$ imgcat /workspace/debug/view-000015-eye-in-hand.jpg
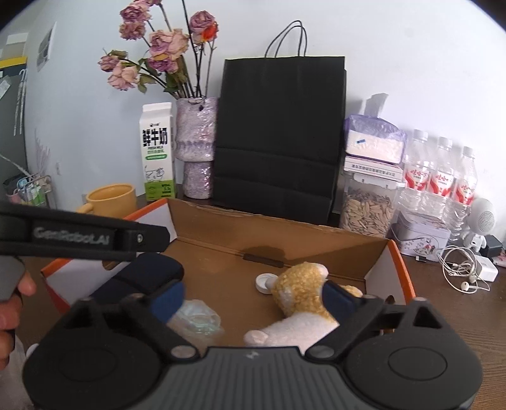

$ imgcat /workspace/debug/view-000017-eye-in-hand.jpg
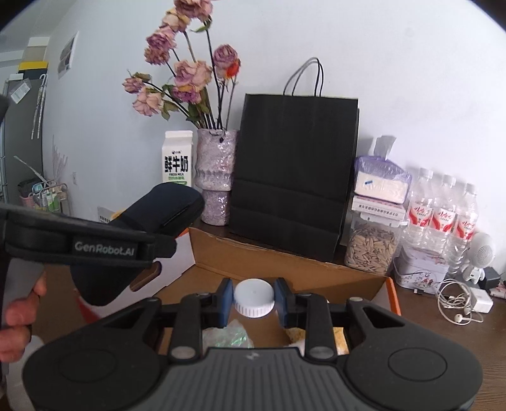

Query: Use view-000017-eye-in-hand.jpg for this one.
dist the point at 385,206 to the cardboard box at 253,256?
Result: 235 mm
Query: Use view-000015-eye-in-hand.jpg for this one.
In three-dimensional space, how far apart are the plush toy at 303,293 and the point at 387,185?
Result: 259 mm
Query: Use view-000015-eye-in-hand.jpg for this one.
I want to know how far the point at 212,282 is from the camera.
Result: 285 mm
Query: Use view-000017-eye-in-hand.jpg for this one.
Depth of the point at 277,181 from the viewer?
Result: 481 mm
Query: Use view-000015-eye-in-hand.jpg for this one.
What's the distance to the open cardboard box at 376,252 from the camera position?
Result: 269 mm
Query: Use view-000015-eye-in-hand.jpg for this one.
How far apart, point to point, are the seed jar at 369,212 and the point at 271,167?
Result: 201 mm
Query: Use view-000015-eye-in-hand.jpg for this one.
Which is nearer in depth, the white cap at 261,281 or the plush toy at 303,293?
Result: the plush toy
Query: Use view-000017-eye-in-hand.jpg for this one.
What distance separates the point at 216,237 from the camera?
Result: 372 mm
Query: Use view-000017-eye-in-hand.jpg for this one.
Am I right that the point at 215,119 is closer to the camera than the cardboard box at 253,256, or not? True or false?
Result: false
